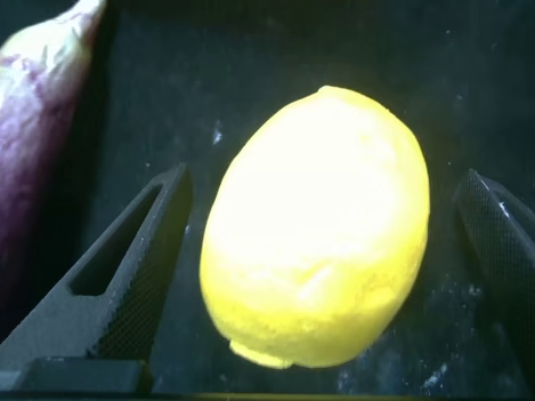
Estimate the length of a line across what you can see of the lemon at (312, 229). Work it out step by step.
Physical size ≈ 5.6 cm
Opposite edges: (217, 193), (419, 270)
Size in pixels = √((419 − 217)² + (270 − 193)²) = 216 px
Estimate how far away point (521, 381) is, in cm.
14.0
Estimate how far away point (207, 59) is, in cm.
14.4
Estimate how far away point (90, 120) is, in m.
0.145
